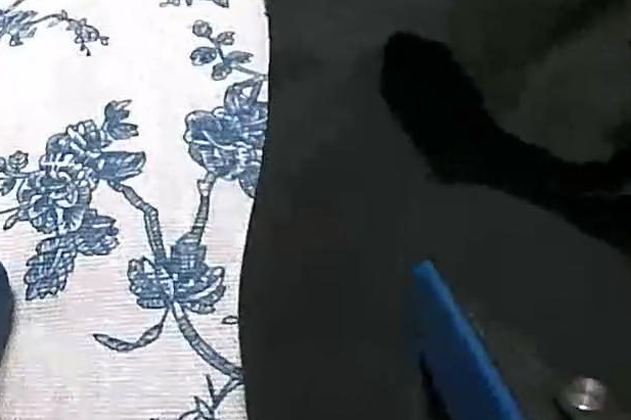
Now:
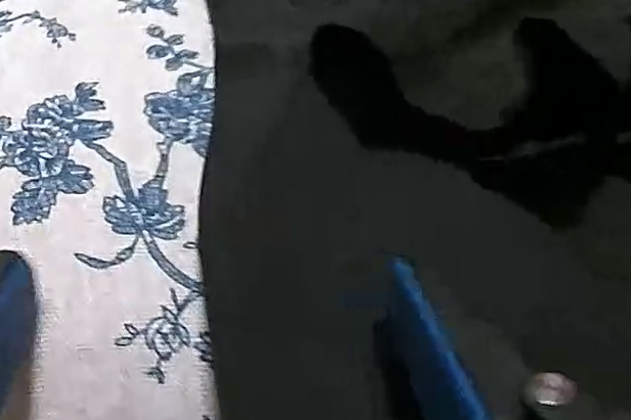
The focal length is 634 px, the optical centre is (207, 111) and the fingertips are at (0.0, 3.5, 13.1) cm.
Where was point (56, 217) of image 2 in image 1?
[74, 287]
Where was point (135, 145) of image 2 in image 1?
[170, 185]
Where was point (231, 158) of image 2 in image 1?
[281, 169]
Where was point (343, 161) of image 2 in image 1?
[413, 192]
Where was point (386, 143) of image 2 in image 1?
[465, 175]
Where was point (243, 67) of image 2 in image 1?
[300, 71]
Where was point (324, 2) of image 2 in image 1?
out of view
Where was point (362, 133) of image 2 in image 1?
[436, 160]
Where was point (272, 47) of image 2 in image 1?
[336, 50]
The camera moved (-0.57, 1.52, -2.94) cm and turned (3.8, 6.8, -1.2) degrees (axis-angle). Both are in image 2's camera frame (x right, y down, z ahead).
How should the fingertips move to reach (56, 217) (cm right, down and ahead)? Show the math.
Match in image 1: (74, 287)
Lens distortion: small
Corrected for the turn = (74, 287) rotated by (-3.8, -6.8, 1.2) degrees = (-15, 336)
Shift in y = 336 − 217 = 119 px
Pixels from centre = 336 − 111 = 225 px
Depth = (focal length × move down − pixels from centre × move ahead) / shift = (634 × 1.52 − 225 × (-2.94)) / 119 = (963.68 − (-661.5)) / 119 = 1625.18 / 119 = 13.7 cm
Right of the camera = (x − centre x) × depth / focal length = (56 − 207) × 13.7 / 634 = -3.3 cm
Down from the camera = (y − centre y) × depth / focal length = (217 − 111) × 13.7 / 634 = 2.3 cm
Offset = (right, down, depth) − fingertips = (-3.3, 2.3, 13.7) − (0.0, 3.5, 13.1) = (-3.3, -1.2, 0.6) cm
Between the fingers? maybe
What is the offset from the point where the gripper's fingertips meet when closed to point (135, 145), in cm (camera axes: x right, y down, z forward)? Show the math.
Match in image 1: (170, 185)
Lens distortion: small
Corrected for the turn = (170, 185) rotated by (-3.8, -6.8, 1.2) degrees = (91, 228)
Shift in y = 228 − 145 = 83 px
Pixels from centre = 228 − 111 = 117 px
Depth = (focal length × move down − pixels from centre × move ahead) / shift = (634 × 1.52 − 117 × (-2.94)) / 83 = (963.68 − (-343.98)) / 83 = 1307.66 / 83 = 15.8 cm
Right of the camera = (x − centre x) × depth / focal length = (135 − 207) × 15.8 / 634 = -1.8 cm
Down from the camera = (y − centre y) × depth / focal length = (145 − 111) × 15.8 / 634 = 0.8 cm
Offset = (right, down, depth) − fingertips = (-1.8, 0.8, 15.8) − (0.0, 3.5, 13.1) = (-1.8, -2.7, 2.7) cm
Between the fingers? no
